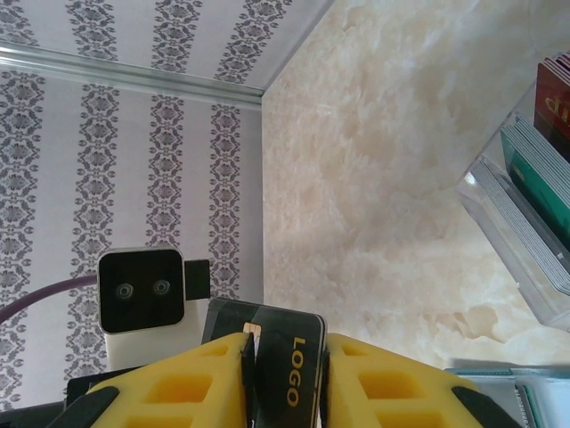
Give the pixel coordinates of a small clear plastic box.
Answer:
(525, 223)

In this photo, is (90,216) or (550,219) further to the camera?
(90,216)

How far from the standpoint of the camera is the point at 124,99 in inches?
29.38

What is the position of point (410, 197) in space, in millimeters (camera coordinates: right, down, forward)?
(126, -20, 352)

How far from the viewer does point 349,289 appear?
447mm

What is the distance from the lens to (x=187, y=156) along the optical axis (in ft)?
2.57

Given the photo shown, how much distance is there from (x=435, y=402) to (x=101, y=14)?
72.3cm

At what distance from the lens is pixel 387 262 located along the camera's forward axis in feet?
1.25

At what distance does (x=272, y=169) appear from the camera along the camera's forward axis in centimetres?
71.8

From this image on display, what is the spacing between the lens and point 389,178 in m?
0.38

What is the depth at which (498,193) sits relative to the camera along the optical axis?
0.673 feet

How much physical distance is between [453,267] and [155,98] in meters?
0.71

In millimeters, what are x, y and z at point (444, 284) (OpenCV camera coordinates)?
(141, 59, 308)

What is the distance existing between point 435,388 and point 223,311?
0.07 m

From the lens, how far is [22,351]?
0.63m

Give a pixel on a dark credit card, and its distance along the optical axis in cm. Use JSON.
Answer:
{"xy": [298, 343], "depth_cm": 8.3}

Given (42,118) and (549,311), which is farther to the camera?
(42,118)

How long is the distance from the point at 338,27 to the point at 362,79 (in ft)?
0.37

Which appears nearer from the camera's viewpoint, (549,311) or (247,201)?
(549,311)
